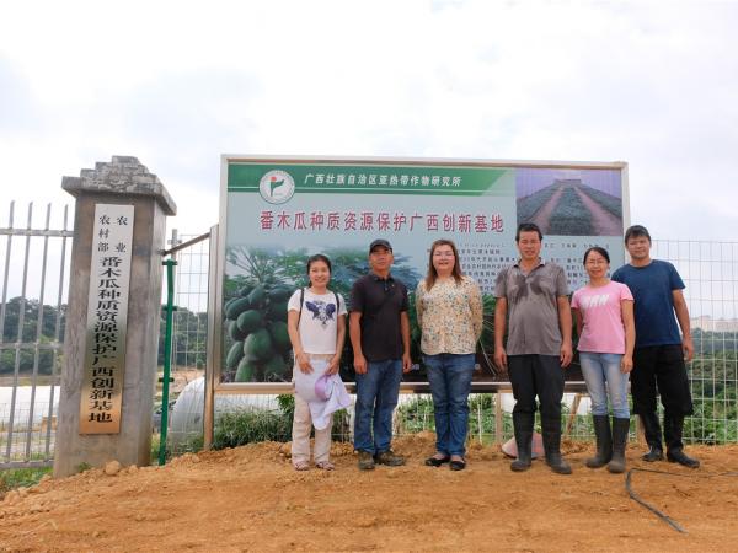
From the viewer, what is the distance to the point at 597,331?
386cm

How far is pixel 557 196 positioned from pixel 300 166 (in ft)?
8.31

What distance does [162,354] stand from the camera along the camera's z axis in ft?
16.3

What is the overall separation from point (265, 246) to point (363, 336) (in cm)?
145

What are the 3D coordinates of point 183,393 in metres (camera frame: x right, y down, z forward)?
(-2.00, 1.27, 5.53)

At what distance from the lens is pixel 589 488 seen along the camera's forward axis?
3381 millimetres

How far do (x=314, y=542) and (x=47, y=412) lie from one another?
3.04m

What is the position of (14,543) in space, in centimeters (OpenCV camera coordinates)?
(-196, 148, 283)

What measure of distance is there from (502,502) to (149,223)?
3.53 metres

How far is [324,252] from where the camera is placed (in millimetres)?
4852

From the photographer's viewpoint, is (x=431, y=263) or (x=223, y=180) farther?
(x=223, y=180)

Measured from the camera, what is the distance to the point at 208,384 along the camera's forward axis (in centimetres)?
470

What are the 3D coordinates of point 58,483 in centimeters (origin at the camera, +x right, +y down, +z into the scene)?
(-240, 160, 396)

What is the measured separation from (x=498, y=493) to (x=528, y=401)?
811 mm

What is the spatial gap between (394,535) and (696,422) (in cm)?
463

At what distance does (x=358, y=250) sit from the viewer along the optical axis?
4871mm

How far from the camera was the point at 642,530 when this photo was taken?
109 inches

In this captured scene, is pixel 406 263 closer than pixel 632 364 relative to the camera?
No

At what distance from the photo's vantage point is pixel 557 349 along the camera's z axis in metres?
3.82

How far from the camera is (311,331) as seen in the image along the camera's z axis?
155 inches

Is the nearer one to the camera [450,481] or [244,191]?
[450,481]
